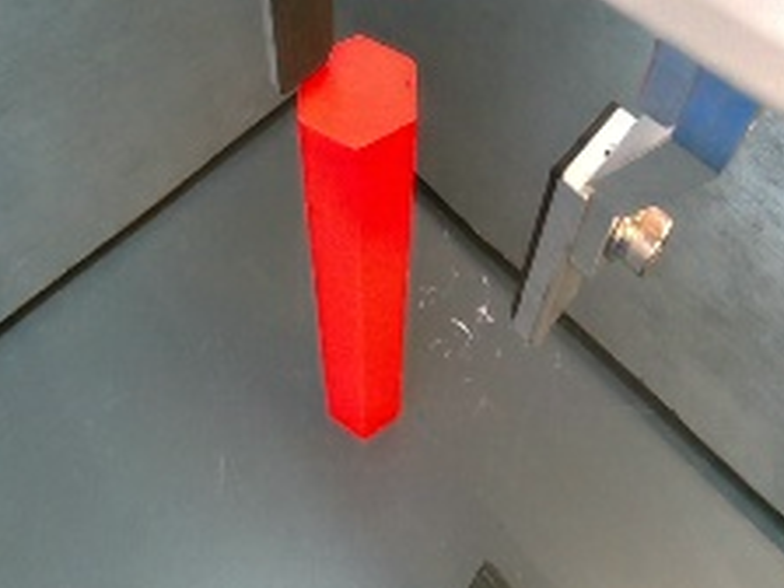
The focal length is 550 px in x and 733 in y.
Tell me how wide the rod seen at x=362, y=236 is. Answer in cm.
4 centimeters
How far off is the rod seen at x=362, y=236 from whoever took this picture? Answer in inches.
7 inches
